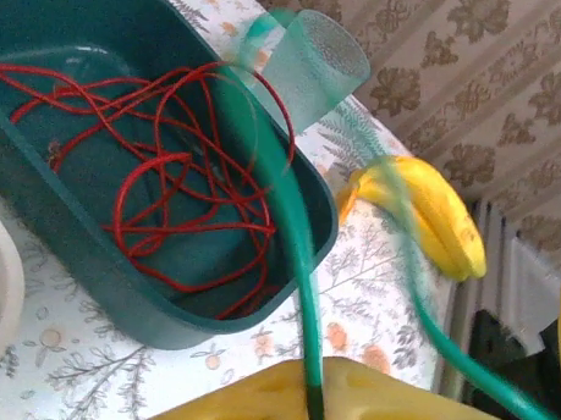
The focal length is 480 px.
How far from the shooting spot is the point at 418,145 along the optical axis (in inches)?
25.08

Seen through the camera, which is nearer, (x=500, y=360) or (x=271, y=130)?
(x=271, y=130)

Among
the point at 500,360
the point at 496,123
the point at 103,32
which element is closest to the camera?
the point at 103,32

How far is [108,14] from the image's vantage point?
0.341 meters

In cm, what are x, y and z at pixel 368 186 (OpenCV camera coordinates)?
(8.2, -2.2, 44.0)

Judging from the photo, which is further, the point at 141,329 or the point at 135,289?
the point at 141,329

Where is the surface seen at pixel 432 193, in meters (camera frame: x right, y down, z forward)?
(0.141, -0.015, 0.435)

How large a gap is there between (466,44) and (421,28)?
0.184ft

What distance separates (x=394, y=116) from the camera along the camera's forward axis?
2.064ft

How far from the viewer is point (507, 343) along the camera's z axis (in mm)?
457

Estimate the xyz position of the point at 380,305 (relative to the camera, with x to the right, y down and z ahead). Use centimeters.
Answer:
(8.5, 8.1, 39.7)

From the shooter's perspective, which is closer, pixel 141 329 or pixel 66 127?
pixel 141 329

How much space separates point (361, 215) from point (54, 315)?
284 millimetres

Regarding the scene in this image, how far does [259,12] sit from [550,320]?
1.664ft

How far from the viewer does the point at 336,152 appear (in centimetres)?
48.6

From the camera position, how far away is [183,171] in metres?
0.309

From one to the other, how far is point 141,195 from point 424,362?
26.2cm

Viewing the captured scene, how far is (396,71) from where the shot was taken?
23.43 inches

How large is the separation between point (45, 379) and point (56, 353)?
0.013 metres

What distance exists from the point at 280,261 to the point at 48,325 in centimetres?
14.9

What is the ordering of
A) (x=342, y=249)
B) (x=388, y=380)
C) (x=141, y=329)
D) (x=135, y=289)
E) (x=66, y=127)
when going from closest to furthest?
1. (x=388, y=380)
2. (x=135, y=289)
3. (x=141, y=329)
4. (x=66, y=127)
5. (x=342, y=249)

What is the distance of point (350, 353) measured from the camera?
1.148 feet

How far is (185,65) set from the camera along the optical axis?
1.147ft
